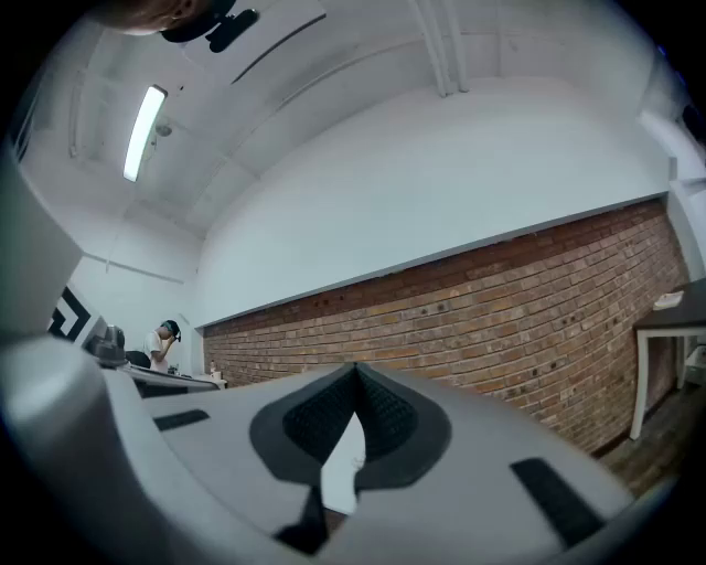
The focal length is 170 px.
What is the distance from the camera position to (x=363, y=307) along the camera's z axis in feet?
3.10

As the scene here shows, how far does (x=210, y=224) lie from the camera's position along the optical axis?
2.36m

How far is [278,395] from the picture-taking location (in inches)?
2.42

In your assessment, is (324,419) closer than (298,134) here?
Yes

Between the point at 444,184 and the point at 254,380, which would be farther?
the point at 254,380

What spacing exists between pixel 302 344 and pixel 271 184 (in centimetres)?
168.5

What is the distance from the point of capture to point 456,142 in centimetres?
75.3

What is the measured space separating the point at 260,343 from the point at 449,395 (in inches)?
62.09

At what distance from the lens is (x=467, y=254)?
0.75 meters

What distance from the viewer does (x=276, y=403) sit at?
2.19 inches

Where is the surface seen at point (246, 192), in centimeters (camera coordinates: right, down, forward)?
(-151.6, -125.0, 192.7)

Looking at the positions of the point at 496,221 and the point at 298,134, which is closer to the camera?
the point at 496,221

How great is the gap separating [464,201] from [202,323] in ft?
9.72

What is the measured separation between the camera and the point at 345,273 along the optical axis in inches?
34.64

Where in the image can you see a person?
[167, 345]

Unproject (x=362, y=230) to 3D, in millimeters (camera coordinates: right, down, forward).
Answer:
(39, -287, 896)

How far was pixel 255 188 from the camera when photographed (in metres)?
1.80

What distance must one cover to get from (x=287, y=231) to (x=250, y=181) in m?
1.49
